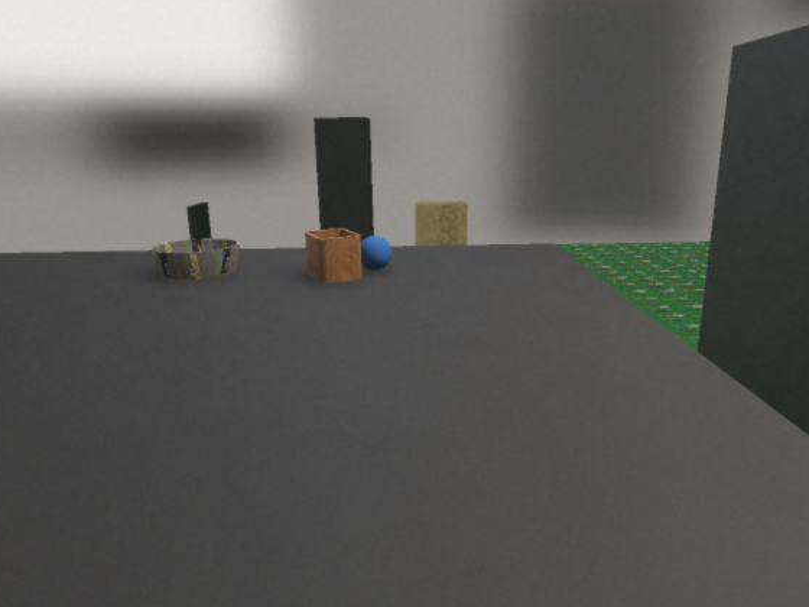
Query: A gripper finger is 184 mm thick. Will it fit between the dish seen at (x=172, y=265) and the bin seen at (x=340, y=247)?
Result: No
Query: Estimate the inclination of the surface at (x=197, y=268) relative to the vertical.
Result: 13°
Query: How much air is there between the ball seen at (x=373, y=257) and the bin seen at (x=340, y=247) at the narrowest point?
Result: 11 mm
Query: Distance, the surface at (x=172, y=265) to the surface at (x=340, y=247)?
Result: 209 mm
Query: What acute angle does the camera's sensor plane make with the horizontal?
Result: 75°
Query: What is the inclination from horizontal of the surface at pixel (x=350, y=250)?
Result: 90°
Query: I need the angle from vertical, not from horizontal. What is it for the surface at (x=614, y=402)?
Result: 90°
